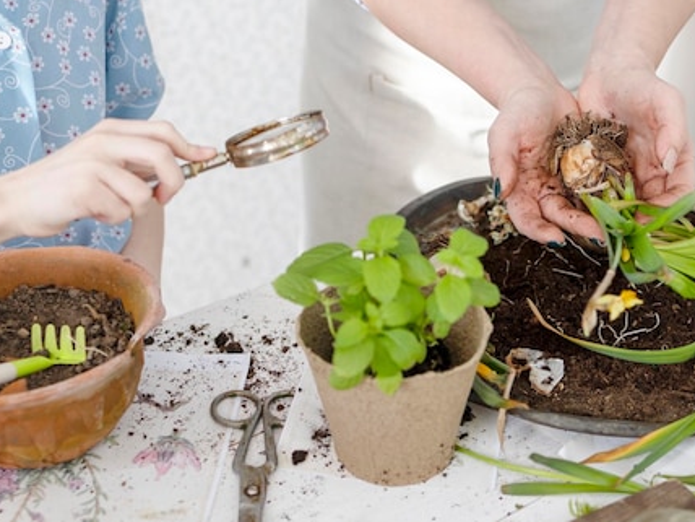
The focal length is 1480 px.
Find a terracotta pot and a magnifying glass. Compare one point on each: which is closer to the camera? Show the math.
Terracotta pot: pixel (43, 407), depth ≈ 94.2 cm
Magnifying glass: pixel (267, 143), depth ≈ 106.3 cm
Comparison: 94.2 < 106.3
Closer: terracotta pot
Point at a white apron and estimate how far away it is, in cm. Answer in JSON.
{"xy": [418, 95], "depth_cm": 147.7}
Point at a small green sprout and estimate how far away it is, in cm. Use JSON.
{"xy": [388, 296], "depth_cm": 90.4}
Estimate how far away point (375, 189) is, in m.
1.54
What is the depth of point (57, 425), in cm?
96.0
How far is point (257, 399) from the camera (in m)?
1.06
